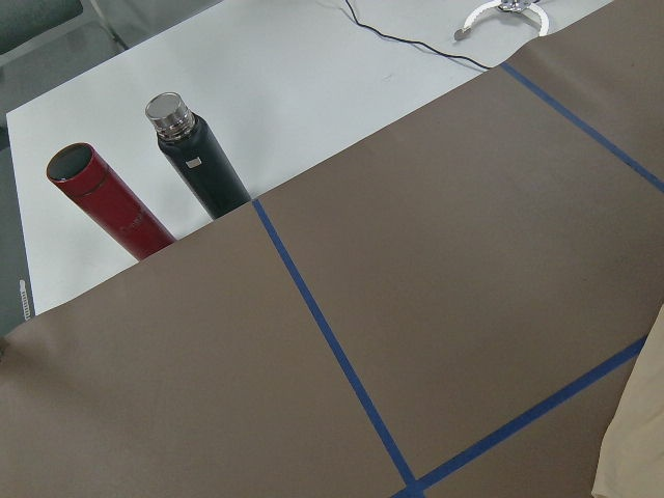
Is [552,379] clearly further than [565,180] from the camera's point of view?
No

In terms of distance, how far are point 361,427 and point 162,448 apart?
0.211 m

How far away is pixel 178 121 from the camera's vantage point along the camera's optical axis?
59.9 centimetres

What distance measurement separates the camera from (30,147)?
3.256 ft

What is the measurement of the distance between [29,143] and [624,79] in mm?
1078

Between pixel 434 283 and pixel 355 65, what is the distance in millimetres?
541

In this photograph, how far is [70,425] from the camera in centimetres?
54.0

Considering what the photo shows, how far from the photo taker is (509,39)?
0.859 metres

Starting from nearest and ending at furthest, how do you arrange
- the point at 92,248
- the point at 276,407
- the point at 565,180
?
the point at 276,407
the point at 565,180
the point at 92,248

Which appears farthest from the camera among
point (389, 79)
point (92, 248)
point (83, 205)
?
point (389, 79)

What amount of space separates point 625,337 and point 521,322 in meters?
0.094

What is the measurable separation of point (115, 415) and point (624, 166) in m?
0.644

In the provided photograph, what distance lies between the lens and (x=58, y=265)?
0.806m

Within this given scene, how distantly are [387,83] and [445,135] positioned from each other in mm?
275

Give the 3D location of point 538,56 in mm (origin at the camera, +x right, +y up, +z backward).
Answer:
(289, 274, -675)

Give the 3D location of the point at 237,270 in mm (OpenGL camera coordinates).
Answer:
(-119, -23, -600)

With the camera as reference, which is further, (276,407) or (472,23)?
(472,23)

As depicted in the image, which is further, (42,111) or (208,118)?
(42,111)

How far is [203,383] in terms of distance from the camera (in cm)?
53.3

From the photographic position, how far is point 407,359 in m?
0.498

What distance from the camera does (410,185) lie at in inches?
24.09

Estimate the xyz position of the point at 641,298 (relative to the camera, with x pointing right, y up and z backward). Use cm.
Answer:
(30.8, -4.6, -47.9)

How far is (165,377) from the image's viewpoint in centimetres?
54.6
